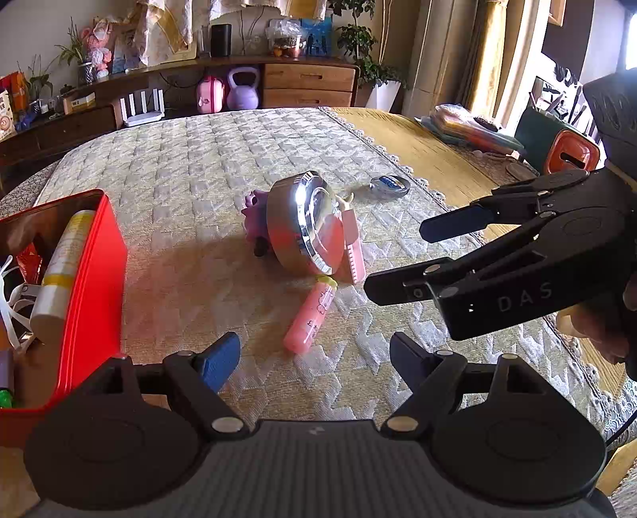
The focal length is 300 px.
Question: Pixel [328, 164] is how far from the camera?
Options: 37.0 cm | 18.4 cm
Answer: 37.0 cm

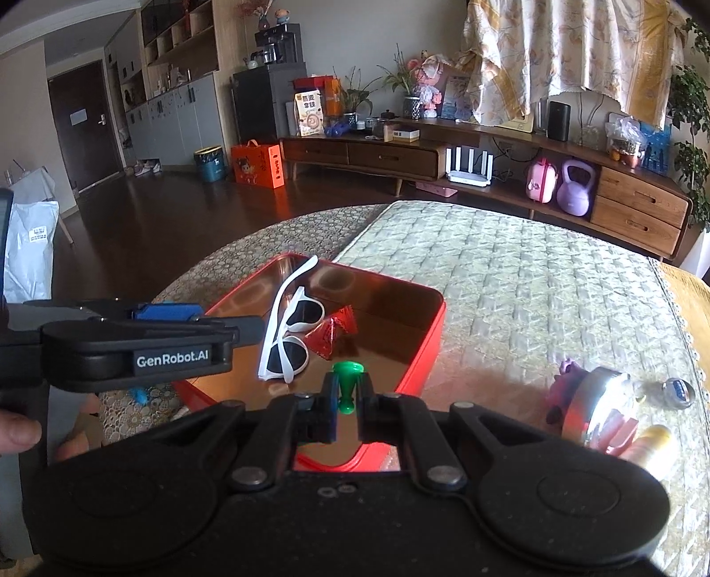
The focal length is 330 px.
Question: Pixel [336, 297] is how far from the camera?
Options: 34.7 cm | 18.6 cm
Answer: 34.7 cm

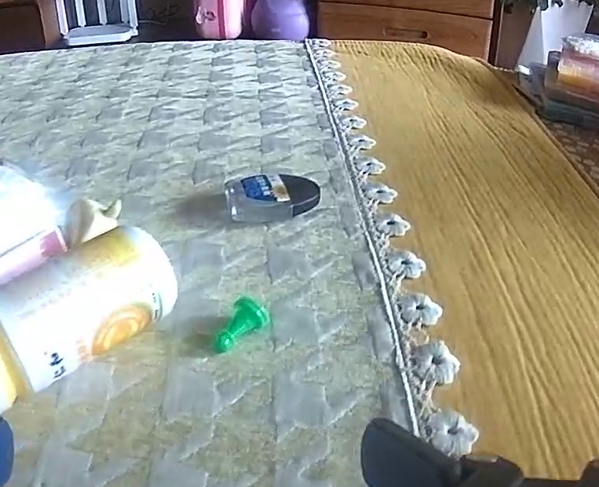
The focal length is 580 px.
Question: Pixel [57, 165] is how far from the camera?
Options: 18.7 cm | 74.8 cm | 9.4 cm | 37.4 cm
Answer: 37.4 cm

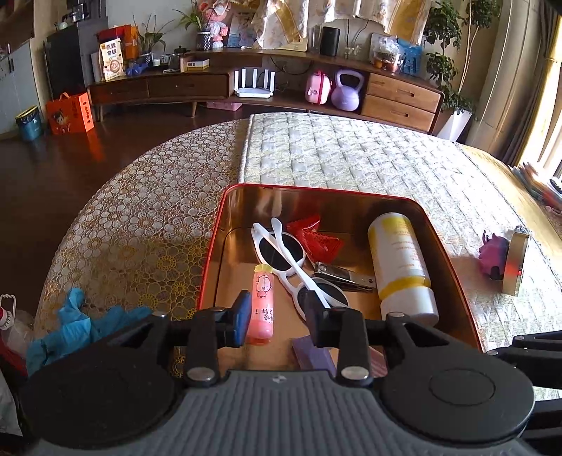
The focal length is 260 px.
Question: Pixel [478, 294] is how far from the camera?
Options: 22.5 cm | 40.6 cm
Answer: 22.5 cm

